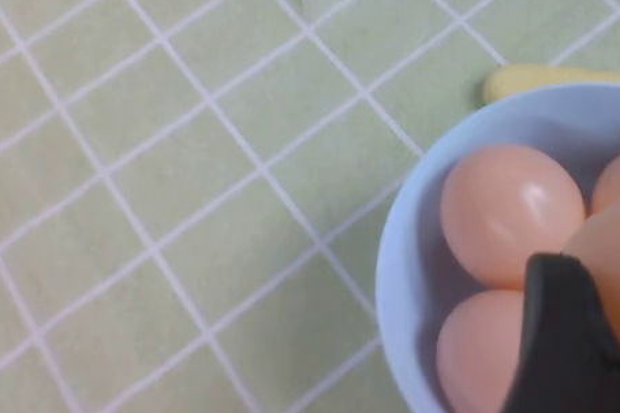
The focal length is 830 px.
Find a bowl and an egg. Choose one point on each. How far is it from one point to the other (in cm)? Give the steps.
Bowl: pixel (582, 122), depth ≈ 26.7 cm
Egg: pixel (512, 204), depth ≈ 23.2 cm
Offset in the image plane ≈ 3.5 cm
Depth offset = 26.7 - 23.2 = 3.5 cm
Straight-line distance = √(offset in the image plane² + depth offset²) = √(3.5² + 3.5²) = 4.9 cm
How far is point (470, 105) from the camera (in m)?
0.326
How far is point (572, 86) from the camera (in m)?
0.260
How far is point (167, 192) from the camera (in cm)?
32.9
